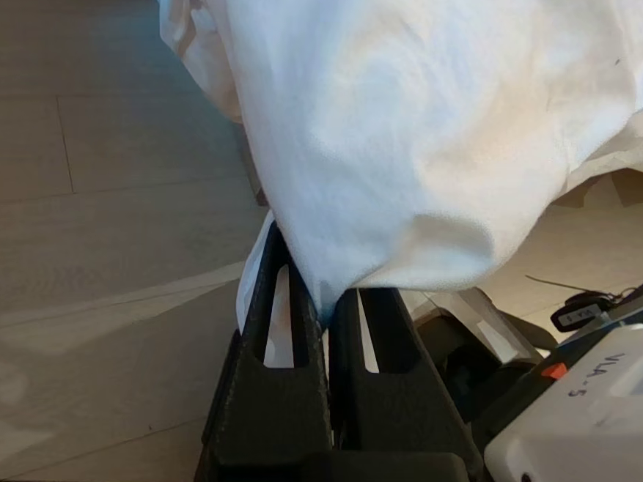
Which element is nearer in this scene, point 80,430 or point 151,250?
point 80,430

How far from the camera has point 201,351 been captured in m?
0.74

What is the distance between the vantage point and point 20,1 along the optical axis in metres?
0.84

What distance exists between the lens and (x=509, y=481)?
0.31 meters

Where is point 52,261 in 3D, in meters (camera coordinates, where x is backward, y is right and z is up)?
(-0.693, -0.414, -0.032)

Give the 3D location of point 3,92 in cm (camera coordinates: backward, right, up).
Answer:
(-76.5, -54.7, 25.6)

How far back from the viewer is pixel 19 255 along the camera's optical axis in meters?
0.68

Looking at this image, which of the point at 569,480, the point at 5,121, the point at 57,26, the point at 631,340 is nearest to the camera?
the point at 569,480

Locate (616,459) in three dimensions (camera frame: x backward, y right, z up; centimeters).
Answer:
(-27.0, 15.8, -11.8)

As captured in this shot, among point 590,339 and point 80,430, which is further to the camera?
point 80,430

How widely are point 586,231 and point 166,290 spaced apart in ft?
3.48

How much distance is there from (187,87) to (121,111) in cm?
14.4

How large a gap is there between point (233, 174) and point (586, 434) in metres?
0.71

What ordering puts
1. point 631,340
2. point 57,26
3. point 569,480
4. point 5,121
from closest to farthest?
point 569,480 → point 631,340 → point 5,121 → point 57,26

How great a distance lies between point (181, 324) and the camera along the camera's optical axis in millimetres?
734

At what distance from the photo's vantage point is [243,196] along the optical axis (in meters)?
0.87

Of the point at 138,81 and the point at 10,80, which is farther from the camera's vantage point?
the point at 138,81

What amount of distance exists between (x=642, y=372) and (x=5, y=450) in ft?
2.31

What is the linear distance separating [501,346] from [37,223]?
0.71 meters

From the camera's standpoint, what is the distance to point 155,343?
0.71 metres

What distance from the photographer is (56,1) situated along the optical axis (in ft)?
2.88

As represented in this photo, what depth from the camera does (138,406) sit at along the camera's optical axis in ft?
2.20

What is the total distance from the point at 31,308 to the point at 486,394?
61.4cm
